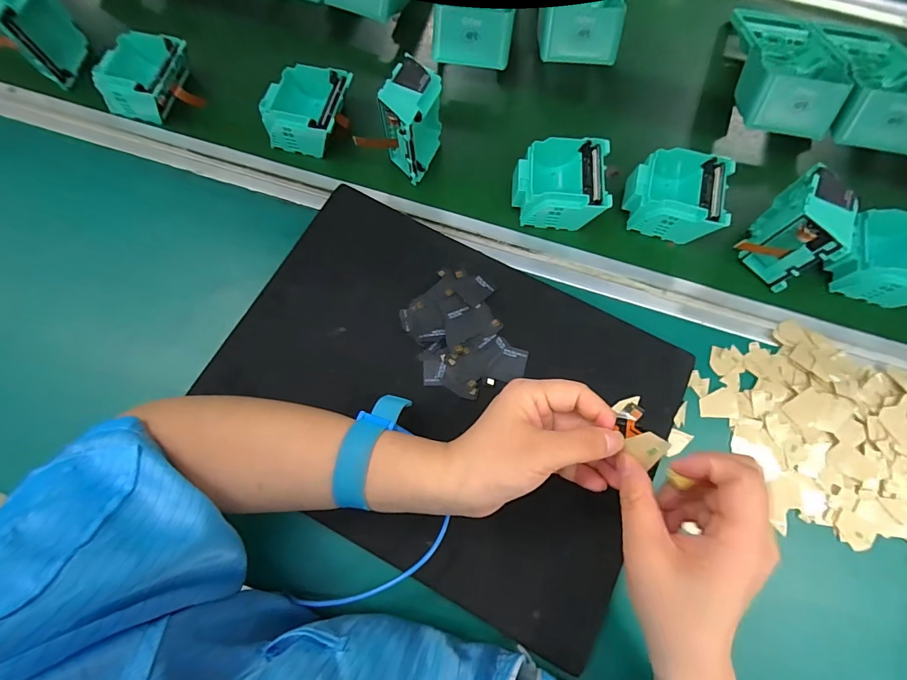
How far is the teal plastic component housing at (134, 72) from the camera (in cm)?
41.2
